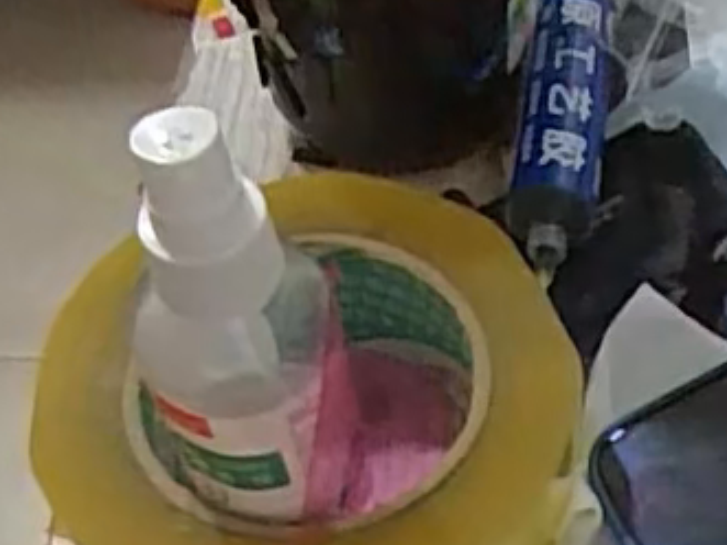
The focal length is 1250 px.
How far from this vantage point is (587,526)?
0.291m

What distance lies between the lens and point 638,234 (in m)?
0.351

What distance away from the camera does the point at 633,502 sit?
0.292m

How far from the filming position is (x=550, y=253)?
33.6 cm

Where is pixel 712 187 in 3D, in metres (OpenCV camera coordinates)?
(0.100, -0.024, 0.348)

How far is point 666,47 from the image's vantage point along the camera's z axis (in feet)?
1.247

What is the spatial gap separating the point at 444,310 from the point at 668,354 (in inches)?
2.36

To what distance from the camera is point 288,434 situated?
0.252 m

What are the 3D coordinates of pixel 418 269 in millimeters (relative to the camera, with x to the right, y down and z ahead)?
(14, -1, 309)

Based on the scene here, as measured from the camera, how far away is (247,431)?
248mm

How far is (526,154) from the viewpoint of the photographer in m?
0.342

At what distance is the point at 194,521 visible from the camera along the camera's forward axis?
27.2 cm

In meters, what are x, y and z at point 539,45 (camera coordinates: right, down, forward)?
(0.052, -0.068, 0.371)
